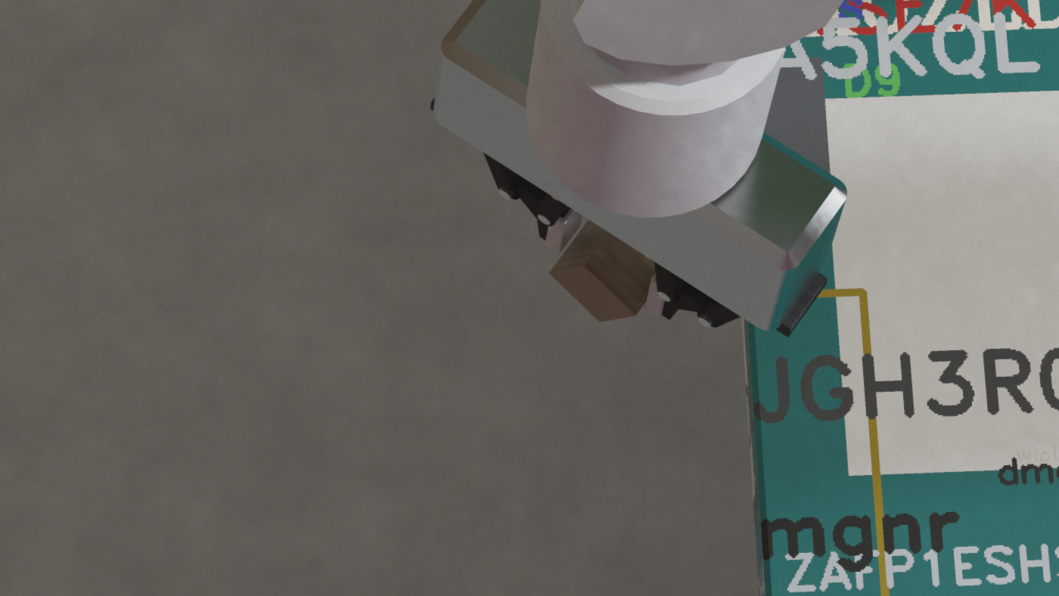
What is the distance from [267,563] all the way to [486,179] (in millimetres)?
242

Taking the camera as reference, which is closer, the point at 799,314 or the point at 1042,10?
the point at 799,314

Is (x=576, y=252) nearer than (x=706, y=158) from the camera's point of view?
No

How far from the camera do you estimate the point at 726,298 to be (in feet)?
4.622

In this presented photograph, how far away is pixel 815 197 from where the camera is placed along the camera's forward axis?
137.6cm

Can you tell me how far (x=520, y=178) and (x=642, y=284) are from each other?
0.052 meters

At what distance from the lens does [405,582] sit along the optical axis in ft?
7.942

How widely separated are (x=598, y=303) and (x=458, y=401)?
38.38 inches

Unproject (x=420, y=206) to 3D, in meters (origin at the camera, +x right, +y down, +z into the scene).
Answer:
(-0.058, -0.048, 2.494)

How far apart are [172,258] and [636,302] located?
103.1cm

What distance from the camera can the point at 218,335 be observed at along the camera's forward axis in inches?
97.13

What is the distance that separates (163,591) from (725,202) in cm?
108.7

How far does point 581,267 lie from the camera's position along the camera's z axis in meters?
1.470

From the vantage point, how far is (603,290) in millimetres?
1474

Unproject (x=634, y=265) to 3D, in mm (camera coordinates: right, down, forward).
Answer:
(33, -10, 1476)

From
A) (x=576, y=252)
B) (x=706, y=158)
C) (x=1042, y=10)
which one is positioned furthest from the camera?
(x=1042, y=10)

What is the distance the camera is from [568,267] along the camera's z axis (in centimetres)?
147.8

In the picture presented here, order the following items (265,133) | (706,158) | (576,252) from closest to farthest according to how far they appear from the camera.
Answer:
1. (706,158)
2. (576,252)
3. (265,133)

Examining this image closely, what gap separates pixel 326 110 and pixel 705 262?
113.2 centimetres

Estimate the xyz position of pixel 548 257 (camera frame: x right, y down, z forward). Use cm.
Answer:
(1.0, -2.1, 248.5)

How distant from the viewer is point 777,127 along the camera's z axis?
1599mm

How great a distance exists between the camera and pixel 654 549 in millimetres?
2429
